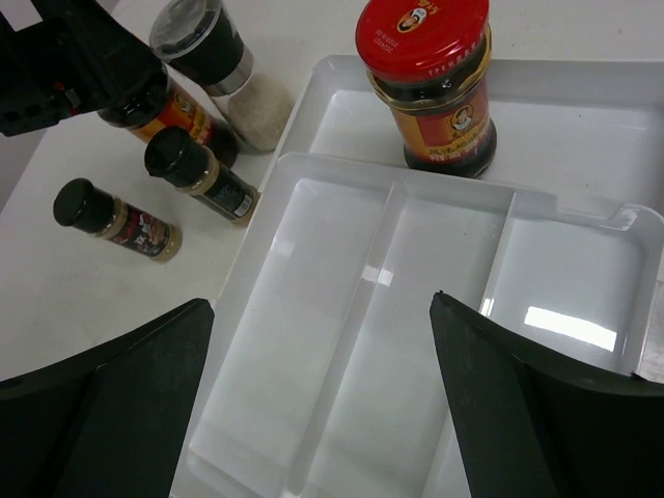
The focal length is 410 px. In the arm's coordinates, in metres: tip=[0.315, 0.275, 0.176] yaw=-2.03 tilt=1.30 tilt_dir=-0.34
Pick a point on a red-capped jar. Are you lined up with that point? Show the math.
Red-capped jar: at (425, 49)
Going straight down, the gripper lands at: (414, 361)
Error right in the picture ≈ 0.048 m
Error up in the picture ≈ 0.123 m
Picture right, in the arm's axes = (cos(yaw), sin(yaw)) = (cos(-2.03), sin(-2.03)) = (-0.443, -0.896)
Picture up, in the arm's axes = (-sin(yaw), cos(yaw)) = (0.896, -0.443)
Move = error right × picture right + error up × picture up = 0.048 × (-0.443, -0.896) + 0.123 × (0.896, -0.443) = (0.089, -0.097) m
Goal = tip + move = (0.315, 0.275) + (0.089, -0.097) = (0.404, 0.178) m
Length of the move = √(0.089² + (-0.097)²) = 0.132 m
Lined up (within 0.02 m)? 0.132 ≥ 0.02, so no
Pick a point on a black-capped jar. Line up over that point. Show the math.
Black-capped jar: at (84, 208)
Going straight down, the gripper lands at: (414, 361)
Error right in the picture ≈ -0.225 m
Error up in the picture ≈ 0.116 m
Picture right, in the arm's axes = (cos(yaw), sin(yaw)) = (cos(-2.03), sin(-2.03)) = (-0.443, -0.896)
Picture up, in the arm's axes = (-sin(yaw), cos(yaw)) = (0.896, -0.443)
Move = error right × picture right + error up × picture up = -0.225 × (-0.443, -0.896) + 0.116 × (0.896, -0.443) = (0.204, 0.150) m
Goal = tip + move = (0.315, 0.275) + (0.204, 0.150) = (0.519, 0.425) m
Length of the move = √(0.204² + 0.150²) = 0.253 m
Lined up to begin with (within 0.02 m)? 0.253 ≥ 0.02, so no
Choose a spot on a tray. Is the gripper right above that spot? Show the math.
Tray: at (326, 405)
Going straight down, the gripper lands at: (414, 361)
Error right in the picture ≈ -0.064 m
Error up in the picture ≈ -0.027 m
Picture right, in the arm's axes = (cos(yaw), sin(yaw)) = (cos(-2.03), sin(-2.03)) = (-0.443, -0.896)
Picture up, in the arm's axes = (-sin(yaw), cos(yaw)) = (0.896, -0.443)
Move = error right × picture right + error up × picture up = -0.064 × (-0.443, -0.896) + (-0.027) × (0.896, -0.443) = (0.004, 0.069) m
Goal = tip + move = (0.315, 0.275) + (0.004, 0.069) = (0.319, 0.344) m
Length of the move = √(0.004² + 0.069²) = 0.069 m
Lined up (within 0.02 m)? 0.069 ≥ 0.02, so no
